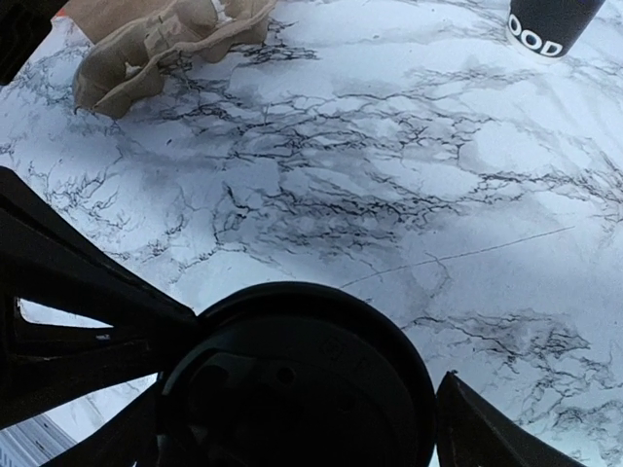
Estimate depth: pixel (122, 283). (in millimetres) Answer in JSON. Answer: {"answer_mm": 78}
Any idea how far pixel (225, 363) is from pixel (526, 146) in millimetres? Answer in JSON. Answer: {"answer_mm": 247}
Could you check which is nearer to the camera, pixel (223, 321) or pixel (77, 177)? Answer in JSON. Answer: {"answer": "pixel (223, 321)"}
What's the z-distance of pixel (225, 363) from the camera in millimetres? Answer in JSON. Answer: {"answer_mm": 90}
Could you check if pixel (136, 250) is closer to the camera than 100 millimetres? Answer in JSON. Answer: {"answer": false}
